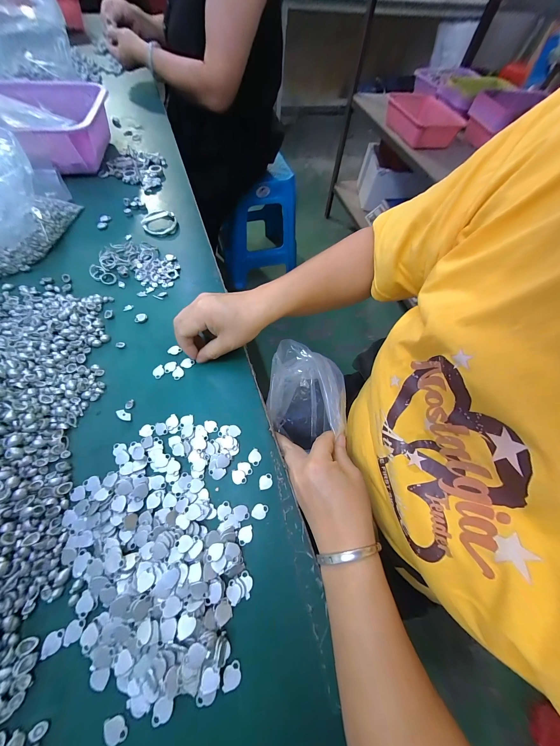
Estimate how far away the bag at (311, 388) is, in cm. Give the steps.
Edge pixels: (306, 346), (306, 450)
Physical span: about 14.9 cm
Apparent span = 450 - 346 = 104 px
Focal length: about 250 px
Distance = focal length * physical span / apparent span = 250 * 14.9 / 104 = 35.8 cm
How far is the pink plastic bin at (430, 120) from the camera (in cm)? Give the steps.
Edge pixels: (385, 121), (466, 121)
Physical span: about 29.1 cm
Apparent span = 466 - 385 = 81 px
Distance = focal length * physical span / apparent span = 250 * 29.1 / 81 = 89.8 cm
